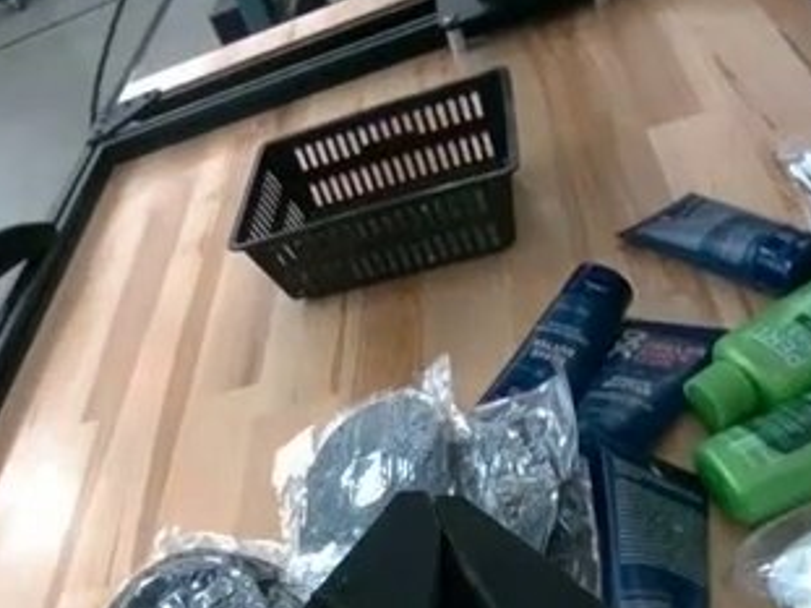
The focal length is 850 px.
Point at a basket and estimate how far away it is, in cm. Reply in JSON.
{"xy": [410, 210], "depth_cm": 42.0}
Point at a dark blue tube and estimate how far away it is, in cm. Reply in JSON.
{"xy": [741, 246], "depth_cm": 35.2}
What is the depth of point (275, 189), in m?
0.510
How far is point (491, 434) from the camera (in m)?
0.320
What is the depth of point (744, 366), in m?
0.307
